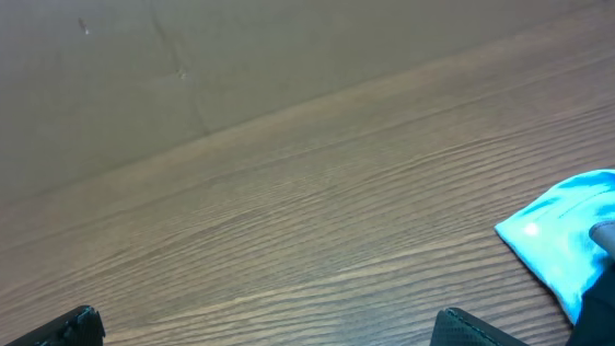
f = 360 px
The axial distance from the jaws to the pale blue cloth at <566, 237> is 0.141 m.
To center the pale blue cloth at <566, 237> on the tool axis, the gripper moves 0.208 m to the right and 0.057 m down.
